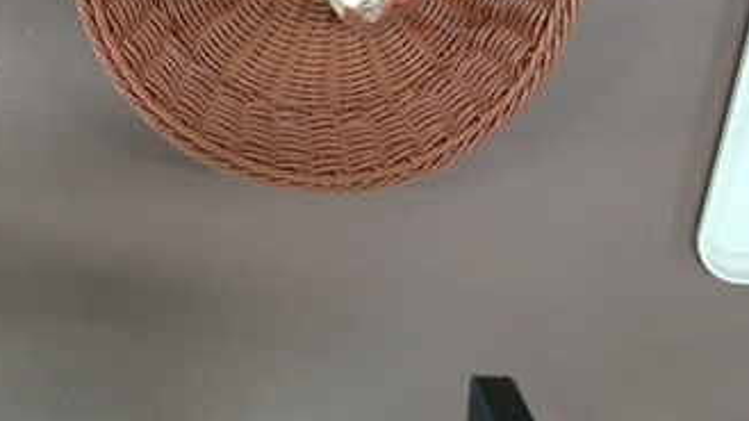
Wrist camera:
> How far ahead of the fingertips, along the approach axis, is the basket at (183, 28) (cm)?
About 39.9 cm
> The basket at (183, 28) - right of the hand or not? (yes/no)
No
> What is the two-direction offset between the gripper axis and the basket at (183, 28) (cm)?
4.7 cm left, 3.6 cm up
